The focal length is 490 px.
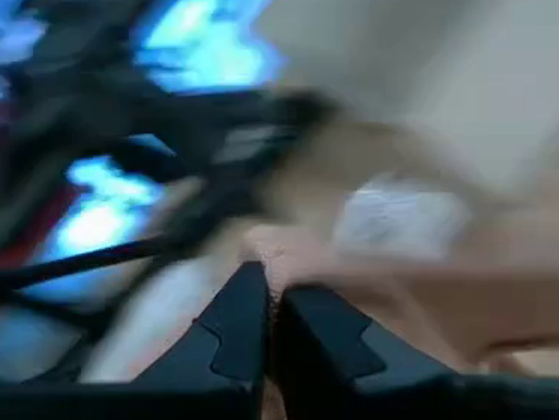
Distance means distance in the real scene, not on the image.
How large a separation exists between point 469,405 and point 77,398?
1.14 inches

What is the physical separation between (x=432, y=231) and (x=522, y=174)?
0.125 metres

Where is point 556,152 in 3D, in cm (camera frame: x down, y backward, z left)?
(-5.1, -45.2, -24.1)

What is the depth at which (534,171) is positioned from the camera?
1.475ft

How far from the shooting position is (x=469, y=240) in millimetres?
521

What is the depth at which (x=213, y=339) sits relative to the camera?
6.7 centimetres

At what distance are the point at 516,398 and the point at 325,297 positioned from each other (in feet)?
0.163

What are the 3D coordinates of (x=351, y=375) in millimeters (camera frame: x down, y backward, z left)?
(20, -62, -9)

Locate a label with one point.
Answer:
(402, 215)

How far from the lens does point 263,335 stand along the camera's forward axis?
73 millimetres

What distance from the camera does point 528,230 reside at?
0.491m

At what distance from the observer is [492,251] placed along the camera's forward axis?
50.3 cm

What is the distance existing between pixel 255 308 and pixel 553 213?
0.481m

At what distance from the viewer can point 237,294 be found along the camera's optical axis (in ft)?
0.277

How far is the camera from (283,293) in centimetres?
9.0
